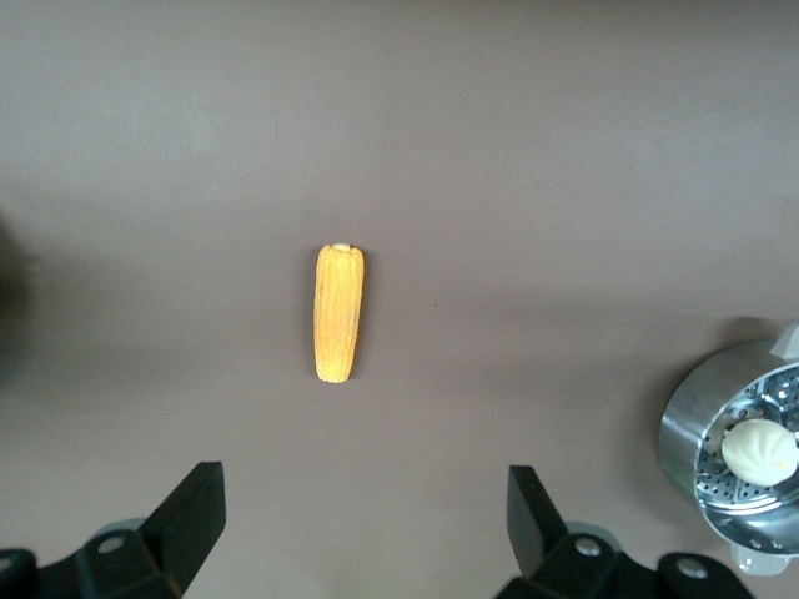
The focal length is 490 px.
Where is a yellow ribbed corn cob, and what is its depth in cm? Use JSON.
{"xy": [340, 265], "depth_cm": 50.5}
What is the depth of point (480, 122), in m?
0.523
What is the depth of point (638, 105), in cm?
52.2
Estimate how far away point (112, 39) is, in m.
0.498
